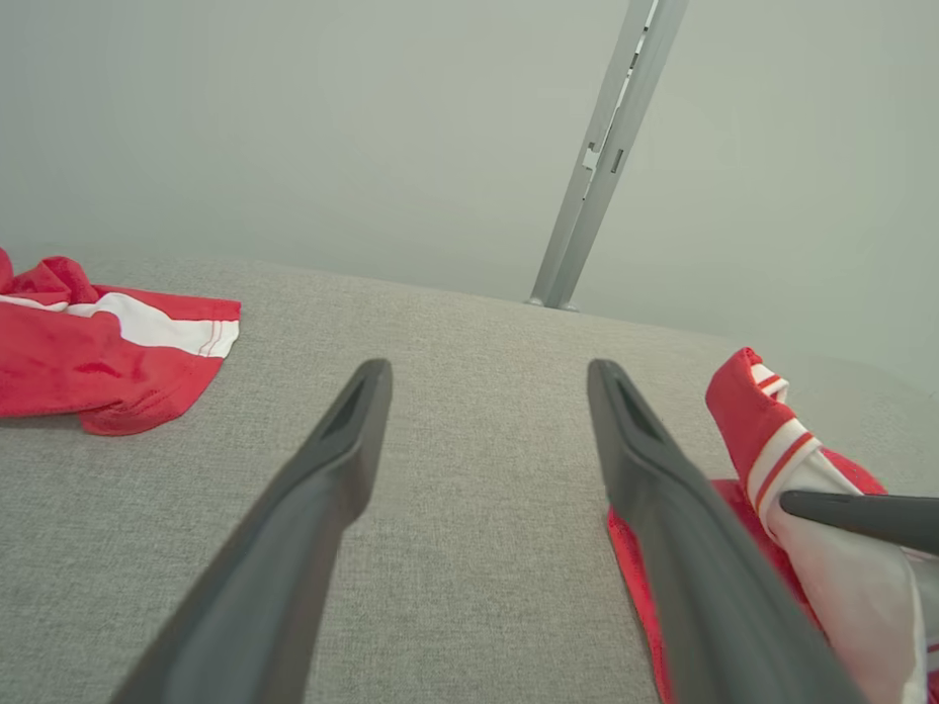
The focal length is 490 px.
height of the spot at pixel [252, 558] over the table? 15.8 cm.
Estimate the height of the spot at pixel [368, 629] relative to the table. 0.0 cm.
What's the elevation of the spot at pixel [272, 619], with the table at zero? 15.6 cm.
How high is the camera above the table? 22.2 cm.
